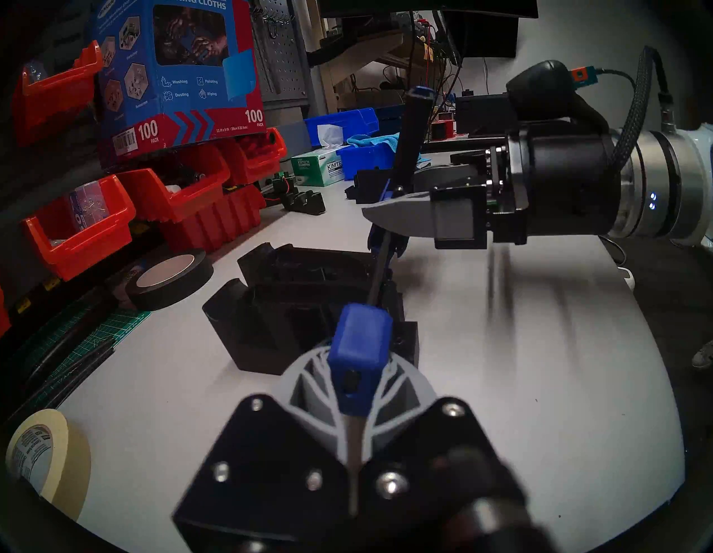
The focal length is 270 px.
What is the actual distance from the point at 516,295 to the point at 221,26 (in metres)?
0.45

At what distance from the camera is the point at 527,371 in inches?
6.01

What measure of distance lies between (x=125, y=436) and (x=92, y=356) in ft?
0.42

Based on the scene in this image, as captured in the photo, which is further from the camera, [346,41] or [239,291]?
[346,41]

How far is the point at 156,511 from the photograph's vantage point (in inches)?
4.29

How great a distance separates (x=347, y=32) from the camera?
2.163 ft

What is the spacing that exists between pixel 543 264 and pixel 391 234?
16.1cm

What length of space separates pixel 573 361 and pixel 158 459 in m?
0.26

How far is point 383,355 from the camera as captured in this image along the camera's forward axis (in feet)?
0.34

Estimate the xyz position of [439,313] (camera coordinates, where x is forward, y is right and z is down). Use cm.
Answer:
(21.0, 6.5, 2.9)

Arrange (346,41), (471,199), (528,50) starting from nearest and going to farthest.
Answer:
(471,199)
(346,41)
(528,50)

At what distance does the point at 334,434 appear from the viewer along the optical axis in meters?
0.07

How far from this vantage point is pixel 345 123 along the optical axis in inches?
27.57

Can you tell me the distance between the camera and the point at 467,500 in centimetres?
4.6

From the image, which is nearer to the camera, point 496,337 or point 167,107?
point 496,337

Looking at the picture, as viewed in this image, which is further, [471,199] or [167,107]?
[167,107]

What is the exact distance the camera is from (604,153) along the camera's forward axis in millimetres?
130

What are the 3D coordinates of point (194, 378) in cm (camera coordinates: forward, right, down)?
(19.4, -12.4, 7.8)

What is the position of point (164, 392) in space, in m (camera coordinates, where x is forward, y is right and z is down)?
(0.184, -0.145, 0.088)

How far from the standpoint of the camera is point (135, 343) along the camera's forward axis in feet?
0.80

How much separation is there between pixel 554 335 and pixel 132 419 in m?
0.30

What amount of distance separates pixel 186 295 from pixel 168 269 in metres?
0.06

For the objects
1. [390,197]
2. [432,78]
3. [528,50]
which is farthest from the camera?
[528,50]
